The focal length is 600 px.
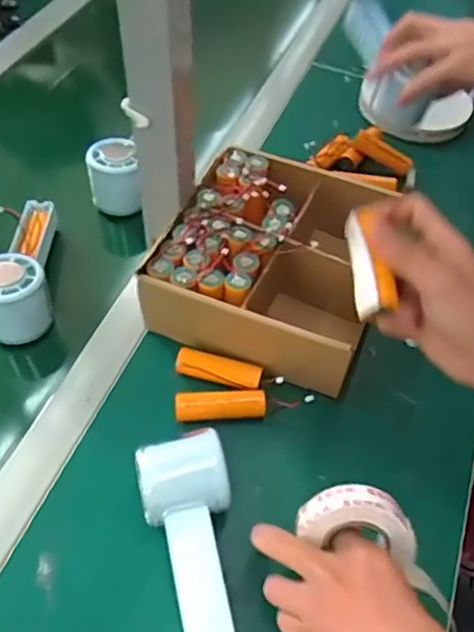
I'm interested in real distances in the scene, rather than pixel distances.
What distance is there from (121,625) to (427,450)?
26.6 centimetres

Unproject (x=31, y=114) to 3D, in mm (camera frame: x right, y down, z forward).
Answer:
(-439, -431, 1317)

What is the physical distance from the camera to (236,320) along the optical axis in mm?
470

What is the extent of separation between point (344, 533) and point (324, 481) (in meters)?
0.094

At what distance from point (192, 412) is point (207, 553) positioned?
0.369 ft

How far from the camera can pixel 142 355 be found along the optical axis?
525 mm

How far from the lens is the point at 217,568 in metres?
0.394

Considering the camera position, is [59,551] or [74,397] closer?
[59,551]

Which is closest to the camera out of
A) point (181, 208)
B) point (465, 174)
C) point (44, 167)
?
point (181, 208)

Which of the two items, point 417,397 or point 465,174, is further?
point 465,174

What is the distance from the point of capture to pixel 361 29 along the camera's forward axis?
62.4cm

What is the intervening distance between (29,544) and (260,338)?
0.222 m

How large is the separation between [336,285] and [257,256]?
8.1 cm

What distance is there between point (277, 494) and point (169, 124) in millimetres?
295

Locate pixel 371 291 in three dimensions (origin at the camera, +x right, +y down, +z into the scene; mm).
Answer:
(81, -15, 361)

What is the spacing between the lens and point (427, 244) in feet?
1.242

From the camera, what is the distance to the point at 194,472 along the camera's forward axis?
403 mm

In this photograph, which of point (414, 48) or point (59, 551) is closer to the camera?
point (59, 551)

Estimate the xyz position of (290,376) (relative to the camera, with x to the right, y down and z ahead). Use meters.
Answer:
(0.045, 0.051, 0.504)

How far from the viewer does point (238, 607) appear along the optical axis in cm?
41.1

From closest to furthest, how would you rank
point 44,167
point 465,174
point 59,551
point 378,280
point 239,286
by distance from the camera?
point 378,280 < point 59,551 < point 239,286 < point 465,174 < point 44,167

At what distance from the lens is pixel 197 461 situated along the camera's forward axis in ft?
1.344

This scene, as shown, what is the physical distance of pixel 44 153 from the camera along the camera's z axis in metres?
1.379
